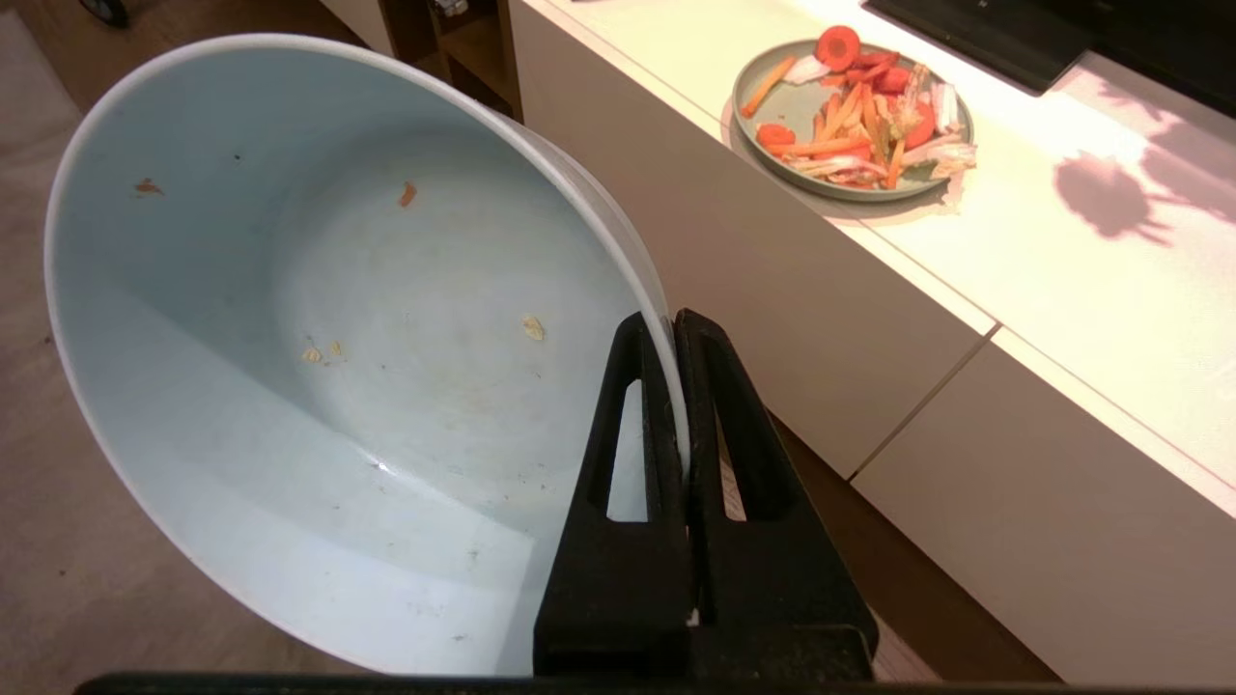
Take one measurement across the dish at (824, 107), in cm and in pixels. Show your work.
True size ≈ 20.2 cm
Endpoints: (744, 69), (959, 172)
Size in pixels = √((959 - 744)² + (172 - 69)²) = 238 px
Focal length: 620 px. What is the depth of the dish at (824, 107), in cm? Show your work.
Distance = focal length · true size / size in pixels = 620 · 20.2 / 238 = 52.6 cm
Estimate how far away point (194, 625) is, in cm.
70.0
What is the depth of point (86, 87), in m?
1.217
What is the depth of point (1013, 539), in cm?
53.3
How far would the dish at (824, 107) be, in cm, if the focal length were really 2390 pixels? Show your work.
Distance = focal length · true size / size in pixels = 2390 · 20.2 / 238 = 202.8 cm
